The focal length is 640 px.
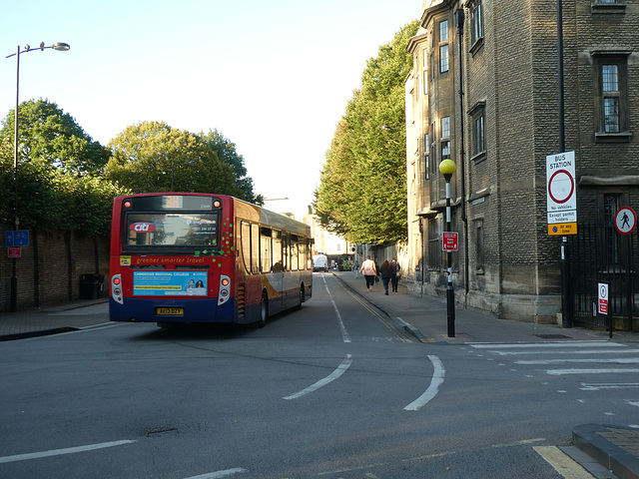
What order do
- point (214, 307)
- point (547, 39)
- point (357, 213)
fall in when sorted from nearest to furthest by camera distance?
1. point (214, 307)
2. point (547, 39)
3. point (357, 213)

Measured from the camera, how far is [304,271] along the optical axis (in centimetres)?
2298

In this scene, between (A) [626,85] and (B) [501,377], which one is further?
(A) [626,85]

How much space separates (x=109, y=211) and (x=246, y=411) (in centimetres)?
2526

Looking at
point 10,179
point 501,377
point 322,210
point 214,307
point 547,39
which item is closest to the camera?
point 501,377

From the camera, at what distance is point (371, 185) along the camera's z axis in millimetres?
39000

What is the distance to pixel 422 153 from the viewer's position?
30.5 metres

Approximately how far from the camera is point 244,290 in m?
14.1

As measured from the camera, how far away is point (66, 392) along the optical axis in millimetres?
7883

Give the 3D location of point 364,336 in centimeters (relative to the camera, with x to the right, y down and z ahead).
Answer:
(103, 220, 1457)

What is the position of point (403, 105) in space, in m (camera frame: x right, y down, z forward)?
(5.04, -8.03, 38.50)

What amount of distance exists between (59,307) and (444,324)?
14485mm

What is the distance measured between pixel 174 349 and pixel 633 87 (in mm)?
14422

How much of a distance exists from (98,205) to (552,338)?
21.5 metres

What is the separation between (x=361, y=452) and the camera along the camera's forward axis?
17.2 ft

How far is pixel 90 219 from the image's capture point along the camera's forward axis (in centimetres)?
2839

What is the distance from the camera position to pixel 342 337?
14320 mm

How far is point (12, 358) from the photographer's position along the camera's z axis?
11.0 meters

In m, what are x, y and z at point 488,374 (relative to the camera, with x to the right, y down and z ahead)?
(2.45, 1.96, 9.32)

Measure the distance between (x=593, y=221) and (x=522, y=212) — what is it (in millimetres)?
1928

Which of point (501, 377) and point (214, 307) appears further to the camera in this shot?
point (214, 307)

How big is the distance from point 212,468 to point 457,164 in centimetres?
2107
